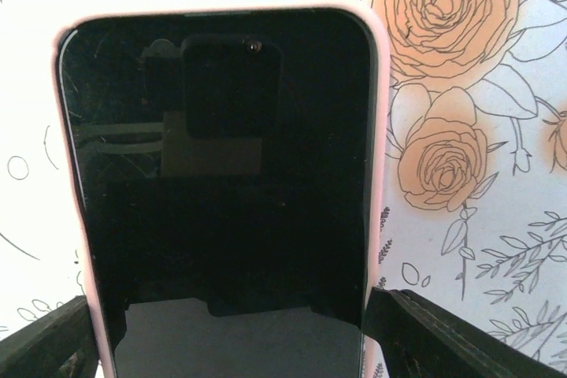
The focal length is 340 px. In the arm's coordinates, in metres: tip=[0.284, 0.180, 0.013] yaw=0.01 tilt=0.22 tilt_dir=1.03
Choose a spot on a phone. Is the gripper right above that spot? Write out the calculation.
Phone: at (224, 100)
Where the gripper would land: (245, 309)
Offset right in the image ≈ -0.003 m
Offset up in the image ≈ 0.057 m
Image right, in the arm's axes = (cos(yaw), sin(yaw)) = (cos(0.01), sin(0.01)) = (1.000, 0.010)
Image up, in the arm's axes = (-sin(yaw), cos(yaw)) = (-0.010, 1.000)
Move = offset right × image right + offset up × image up = -0.003 × (1.000, 0.010) + 0.057 × (-0.010, 1.000) = (-0.004, 0.057) m
New position = tip + move = (0.284, 0.180) + (-0.004, 0.057) = (0.280, 0.237) m
Length of the move = √((-0.004)² + 0.057²) = 0.057 m
Lined up (within 0.02 m)? 0.057 ≥ 0.02, so no
